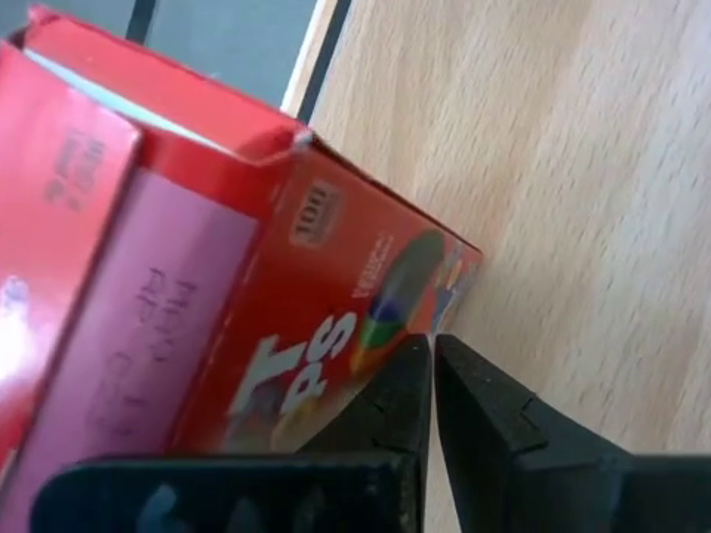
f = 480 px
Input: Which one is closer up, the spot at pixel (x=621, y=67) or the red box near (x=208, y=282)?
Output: red box near (x=208, y=282)
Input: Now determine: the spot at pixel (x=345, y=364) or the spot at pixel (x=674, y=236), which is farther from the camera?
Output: spot at pixel (x=674, y=236)
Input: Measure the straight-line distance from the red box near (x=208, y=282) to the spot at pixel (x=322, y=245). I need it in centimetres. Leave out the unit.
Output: 1.7
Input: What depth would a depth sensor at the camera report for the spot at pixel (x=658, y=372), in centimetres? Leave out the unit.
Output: 13.5
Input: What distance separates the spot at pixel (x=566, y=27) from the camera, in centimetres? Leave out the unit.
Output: 14.7
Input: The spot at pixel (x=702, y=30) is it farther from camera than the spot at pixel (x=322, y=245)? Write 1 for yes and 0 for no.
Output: 1
